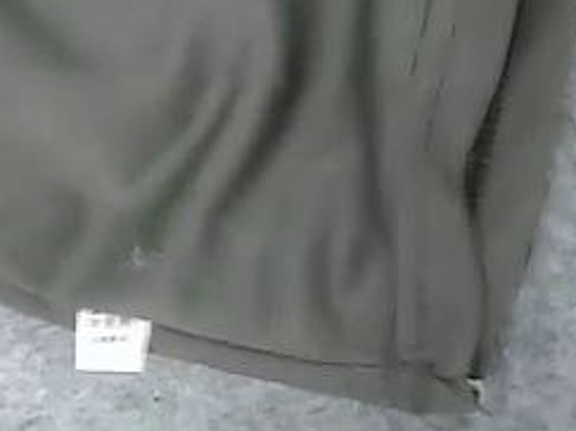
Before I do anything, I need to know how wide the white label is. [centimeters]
1.7 cm
